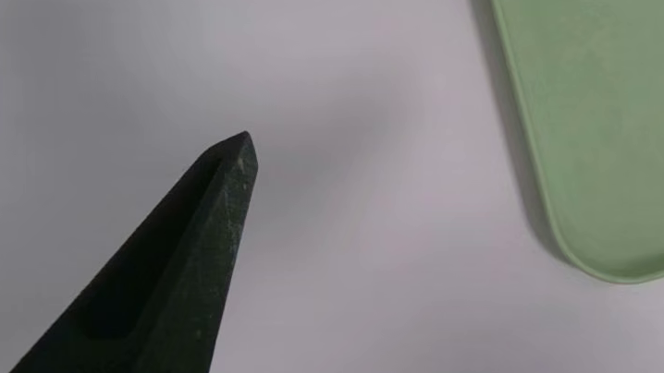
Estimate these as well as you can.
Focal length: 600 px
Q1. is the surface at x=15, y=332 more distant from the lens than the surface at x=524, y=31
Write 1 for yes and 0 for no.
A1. 1

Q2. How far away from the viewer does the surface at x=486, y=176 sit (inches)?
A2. roughly 9.9in

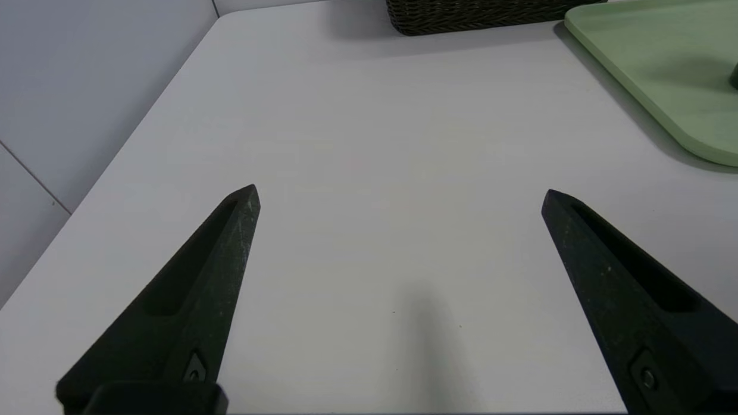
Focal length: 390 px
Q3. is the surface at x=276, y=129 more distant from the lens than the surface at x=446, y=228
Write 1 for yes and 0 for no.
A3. 1

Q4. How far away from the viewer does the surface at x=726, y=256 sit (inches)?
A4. roughly 7.6in

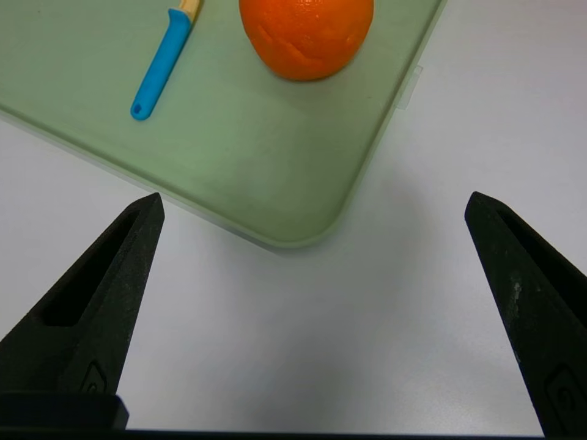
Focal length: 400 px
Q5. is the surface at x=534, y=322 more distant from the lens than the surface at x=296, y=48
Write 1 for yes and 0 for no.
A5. 0

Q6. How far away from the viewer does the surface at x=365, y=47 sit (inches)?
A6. roughly 10.0in

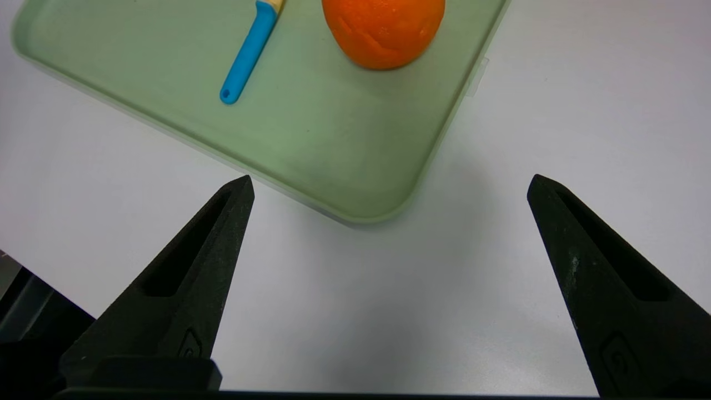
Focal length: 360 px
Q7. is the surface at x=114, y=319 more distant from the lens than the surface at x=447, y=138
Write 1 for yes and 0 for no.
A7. 0

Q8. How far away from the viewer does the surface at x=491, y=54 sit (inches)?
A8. roughly 9.5in

